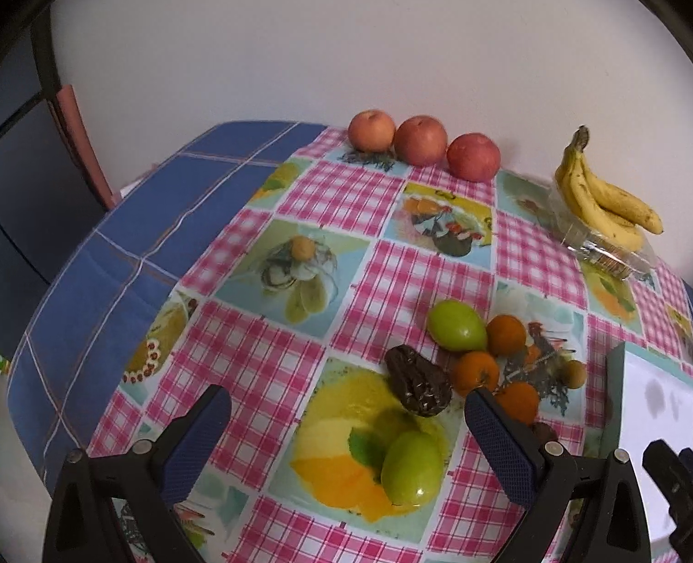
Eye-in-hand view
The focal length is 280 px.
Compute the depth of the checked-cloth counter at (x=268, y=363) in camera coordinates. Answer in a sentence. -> The checked-cloth counter at (x=268, y=363) appears at a camera distance of 8.1 inches.
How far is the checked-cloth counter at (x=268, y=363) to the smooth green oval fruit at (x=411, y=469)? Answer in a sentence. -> Between the checked-cloth counter at (x=268, y=363) and the smooth green oval fruit at (x=411, y=469), the distance is 5.2 inches.
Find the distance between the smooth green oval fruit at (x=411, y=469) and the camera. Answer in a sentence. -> The distance from the camera to the smooth green oval fruit at (x=411, y=469) comes out to 5.2 inches.
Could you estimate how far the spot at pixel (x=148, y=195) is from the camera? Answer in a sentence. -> Relative to the camera, the spot at pixel (x=148, y=195) sits at a depth of 14.2 inches.
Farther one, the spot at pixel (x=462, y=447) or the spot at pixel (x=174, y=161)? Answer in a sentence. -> Out of the spot at pixel (x=462, y=447) and the spot at pixel (x=174, y=161), the one further from the camera is the spot at pixel (x=174, y=161).
